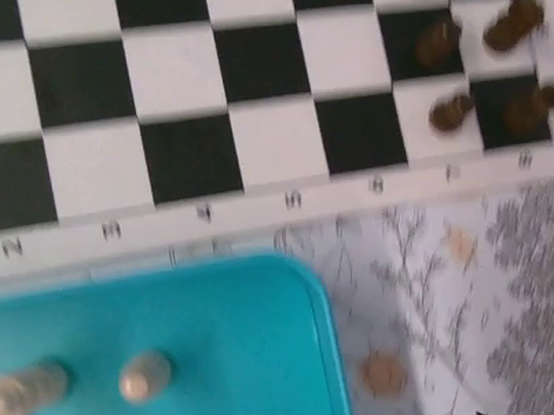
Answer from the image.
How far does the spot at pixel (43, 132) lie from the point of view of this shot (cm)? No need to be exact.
25
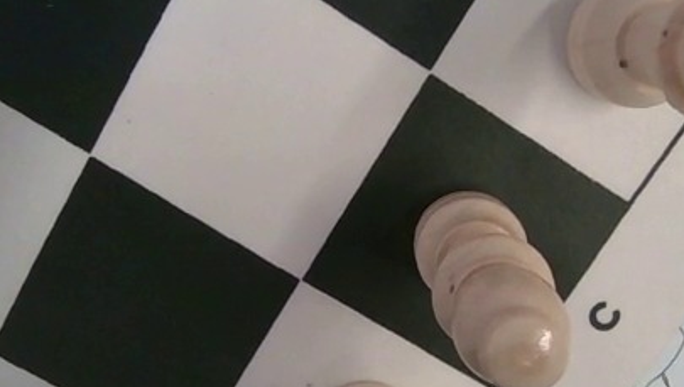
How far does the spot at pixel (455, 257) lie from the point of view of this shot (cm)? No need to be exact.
9
